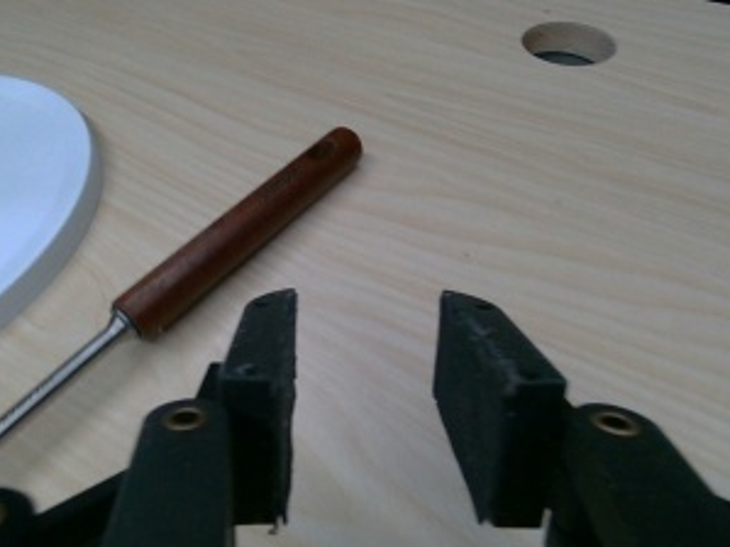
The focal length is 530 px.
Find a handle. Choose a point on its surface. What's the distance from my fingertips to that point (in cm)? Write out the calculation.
Where the fingertips would meet: pixel (356, 323), depth ~ 11.2 cm
Handle: pixel (177, 284), depth ~ 18.5 cm
Ahead = object depth - fingertip depth = 18.5 - 11.2 = 7.3 cm
Right of the fingertips ~ -5.7 cm
Down from the fingertips ~ -0.9 cm
Distance = sqrt(ahead**2 + right**2 + down**2) = sqrt(7.3**2 + (-5.7)**2 + (-0.9)**2) = 9.3 cm
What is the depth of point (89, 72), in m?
0.311
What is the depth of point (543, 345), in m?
0.180
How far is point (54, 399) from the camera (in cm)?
17.8
